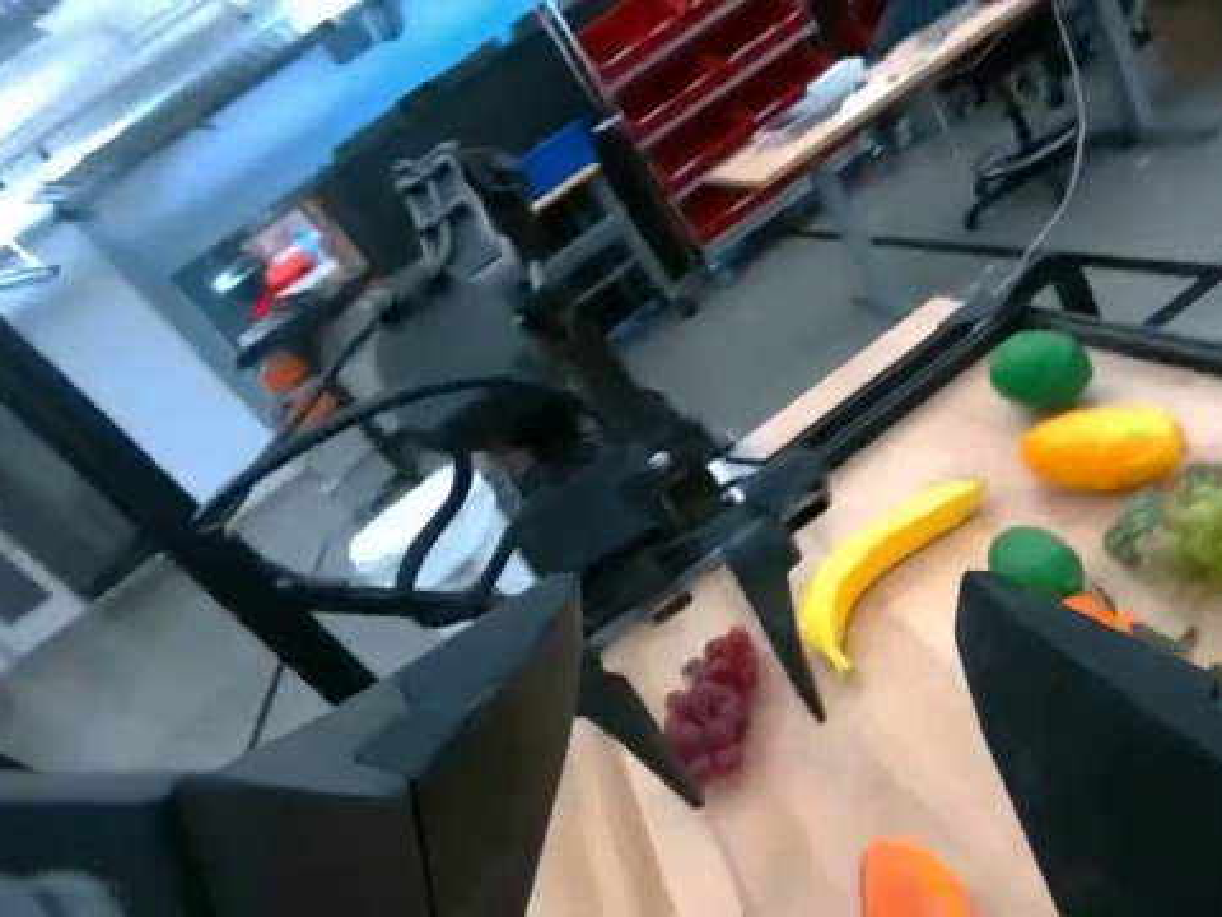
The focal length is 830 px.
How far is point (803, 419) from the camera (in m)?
0.916
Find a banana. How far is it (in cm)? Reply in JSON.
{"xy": [935, 510], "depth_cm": 63.5}
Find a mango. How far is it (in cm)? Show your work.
Pixel: (1106, 447)
Edge pixels: (1103, 408), (1103, 490)
Span in pixels = 490 - 408 = 82 px
Physical span ≈ 5.7 cm
Distance = focal length * physical span / span in pixels = 830 * 5.7 / 82 = 57.7 cm
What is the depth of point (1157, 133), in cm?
299.7
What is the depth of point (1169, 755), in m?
0.065
